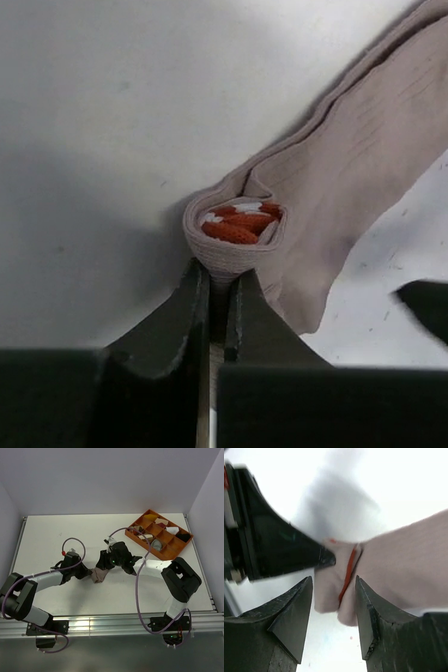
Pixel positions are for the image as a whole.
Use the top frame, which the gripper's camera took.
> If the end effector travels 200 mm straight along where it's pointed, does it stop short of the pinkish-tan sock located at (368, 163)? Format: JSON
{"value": false}
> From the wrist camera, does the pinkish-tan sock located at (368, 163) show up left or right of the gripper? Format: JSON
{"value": "right"}
